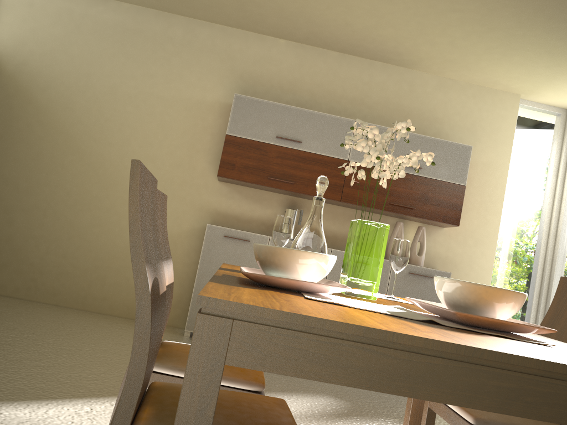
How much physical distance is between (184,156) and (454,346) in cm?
421

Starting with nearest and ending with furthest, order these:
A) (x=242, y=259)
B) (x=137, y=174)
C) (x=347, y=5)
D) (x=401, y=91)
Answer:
(x=137, y=174) < (x=347, y=5) < (x=242, y=259) < (x=401, y=91)

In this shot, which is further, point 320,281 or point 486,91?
point 486,91

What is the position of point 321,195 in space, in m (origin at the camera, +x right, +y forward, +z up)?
(0.15, 1.96, 0.07)

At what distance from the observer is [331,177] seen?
4545mm

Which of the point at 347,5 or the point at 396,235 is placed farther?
the point at 396,235

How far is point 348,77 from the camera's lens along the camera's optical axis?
4981 mm

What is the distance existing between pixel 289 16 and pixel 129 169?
2.07m

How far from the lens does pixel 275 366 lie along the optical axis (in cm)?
80

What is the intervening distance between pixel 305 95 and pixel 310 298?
4.05 m

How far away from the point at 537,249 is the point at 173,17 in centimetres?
443

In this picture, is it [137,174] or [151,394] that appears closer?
[137,174]

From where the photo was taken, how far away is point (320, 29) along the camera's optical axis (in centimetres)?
458

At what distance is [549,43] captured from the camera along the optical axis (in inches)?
159

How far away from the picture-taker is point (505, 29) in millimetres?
3946

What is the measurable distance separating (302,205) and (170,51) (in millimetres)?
1994

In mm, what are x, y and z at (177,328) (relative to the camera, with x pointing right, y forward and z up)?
(-998, 4620, -1097)

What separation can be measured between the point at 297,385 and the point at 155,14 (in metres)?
3.71

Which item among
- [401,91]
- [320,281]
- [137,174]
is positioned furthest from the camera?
[401,91]

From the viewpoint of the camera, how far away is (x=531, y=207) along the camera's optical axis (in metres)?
5.19

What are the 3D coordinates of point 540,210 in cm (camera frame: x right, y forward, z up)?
(272, 520, 2)

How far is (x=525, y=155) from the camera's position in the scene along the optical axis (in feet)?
17.1

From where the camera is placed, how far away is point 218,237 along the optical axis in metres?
4.41
